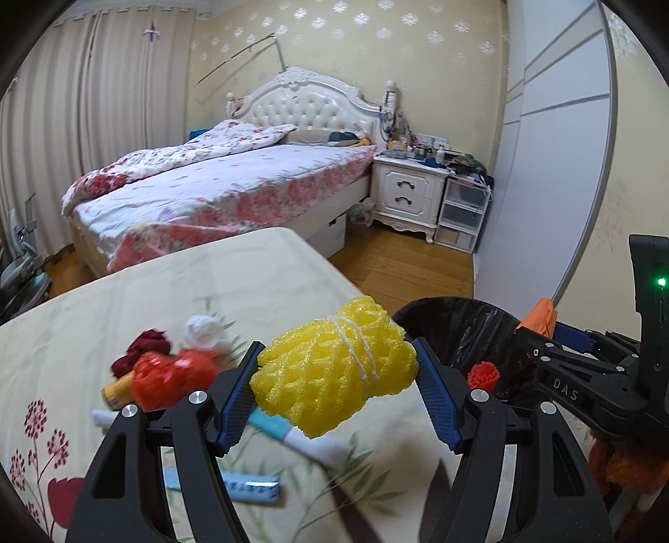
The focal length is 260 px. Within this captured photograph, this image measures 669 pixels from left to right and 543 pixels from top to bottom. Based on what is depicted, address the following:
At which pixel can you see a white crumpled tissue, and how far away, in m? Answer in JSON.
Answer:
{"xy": [205, 332], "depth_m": 0.189}

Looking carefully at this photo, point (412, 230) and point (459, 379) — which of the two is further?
point (412, 230)

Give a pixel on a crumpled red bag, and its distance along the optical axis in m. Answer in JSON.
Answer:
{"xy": [172, 380], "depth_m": 0.148}

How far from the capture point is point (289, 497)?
12.0cm

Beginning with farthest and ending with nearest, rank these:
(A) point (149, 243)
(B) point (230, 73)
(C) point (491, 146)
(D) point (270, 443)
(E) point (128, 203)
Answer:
(B) point (230, 73) > (C) point (491, 146) > (E) point (128, 203) > (A) point (149, 243) > (D) point (270, 443)

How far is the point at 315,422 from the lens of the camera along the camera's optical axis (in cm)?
8.2

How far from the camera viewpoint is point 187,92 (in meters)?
2.080

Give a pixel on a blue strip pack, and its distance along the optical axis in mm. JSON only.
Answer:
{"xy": [251, 489], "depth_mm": 112}

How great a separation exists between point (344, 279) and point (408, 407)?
0.572ft

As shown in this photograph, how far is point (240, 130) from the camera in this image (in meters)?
1.979

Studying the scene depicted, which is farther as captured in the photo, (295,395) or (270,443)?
(270,443)

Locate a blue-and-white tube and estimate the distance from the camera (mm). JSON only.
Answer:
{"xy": [293, 437], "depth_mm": 152}

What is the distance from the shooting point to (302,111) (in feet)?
6.428

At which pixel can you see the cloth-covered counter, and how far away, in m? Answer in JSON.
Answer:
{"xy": [167, 288], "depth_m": 0.282}

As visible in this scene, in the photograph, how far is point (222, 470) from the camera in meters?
0.128

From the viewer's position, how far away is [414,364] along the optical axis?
0.333 ft

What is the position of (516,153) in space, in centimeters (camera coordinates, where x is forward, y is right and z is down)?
(92.2, 87.9, -63.0)

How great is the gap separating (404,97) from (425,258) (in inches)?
53.38

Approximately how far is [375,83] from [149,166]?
1812mm

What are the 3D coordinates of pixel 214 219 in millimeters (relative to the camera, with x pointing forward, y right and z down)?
(650, -349, -172)

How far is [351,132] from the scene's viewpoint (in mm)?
1899

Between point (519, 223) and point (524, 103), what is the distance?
64.0 cm

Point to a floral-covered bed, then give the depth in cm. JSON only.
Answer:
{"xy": [218, 188], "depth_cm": 70.1}
